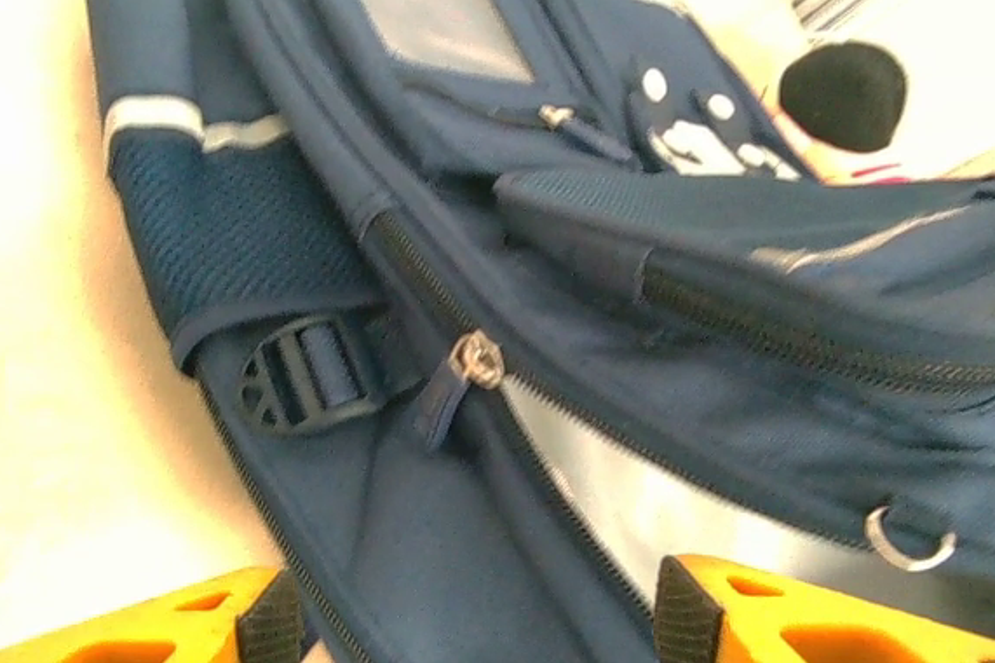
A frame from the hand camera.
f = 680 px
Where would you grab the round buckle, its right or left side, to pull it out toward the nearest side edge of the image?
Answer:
Right
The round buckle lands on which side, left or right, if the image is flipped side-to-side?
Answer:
Left
